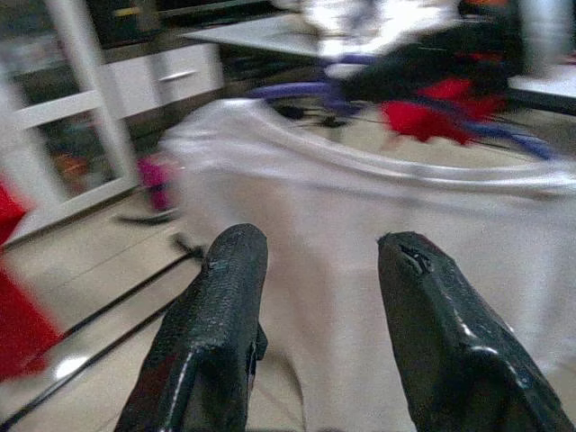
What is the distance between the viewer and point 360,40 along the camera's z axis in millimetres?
750

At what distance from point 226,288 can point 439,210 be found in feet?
0.769

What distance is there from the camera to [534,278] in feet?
0.882

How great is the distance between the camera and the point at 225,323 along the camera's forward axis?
0.203ft

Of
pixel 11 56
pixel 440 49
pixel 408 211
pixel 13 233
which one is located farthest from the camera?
pixel 11 56

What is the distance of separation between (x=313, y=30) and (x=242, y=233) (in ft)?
2.945

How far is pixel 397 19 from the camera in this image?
0.702 m

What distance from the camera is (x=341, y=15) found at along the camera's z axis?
2.605 ft

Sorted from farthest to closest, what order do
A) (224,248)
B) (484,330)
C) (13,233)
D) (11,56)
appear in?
(11,56) > (13,233) > (224,248) > (484,330)

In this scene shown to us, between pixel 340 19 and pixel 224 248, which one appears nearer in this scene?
pixel 224 248

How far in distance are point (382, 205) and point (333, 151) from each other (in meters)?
0.056

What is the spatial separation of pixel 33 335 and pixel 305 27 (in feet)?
3.070

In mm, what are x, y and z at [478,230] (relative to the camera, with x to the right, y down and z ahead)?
(138, 10, 265)

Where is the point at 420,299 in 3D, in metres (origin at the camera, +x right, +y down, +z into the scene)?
(0.026, 0.016, 0.071)

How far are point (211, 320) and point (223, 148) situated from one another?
26.9 centimetres

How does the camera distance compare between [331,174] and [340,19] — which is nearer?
[331,174]

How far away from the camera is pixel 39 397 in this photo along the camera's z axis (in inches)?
34.40

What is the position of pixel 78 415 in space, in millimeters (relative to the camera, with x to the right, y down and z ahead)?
(-494, 463, 847)

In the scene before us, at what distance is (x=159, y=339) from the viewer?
6.3cm

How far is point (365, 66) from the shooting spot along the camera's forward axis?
23.5 cm

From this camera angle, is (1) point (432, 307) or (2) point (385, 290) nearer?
(1) point (432, 307)

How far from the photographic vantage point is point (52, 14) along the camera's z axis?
1.126 metres

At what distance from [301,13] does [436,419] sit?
37.96 inches
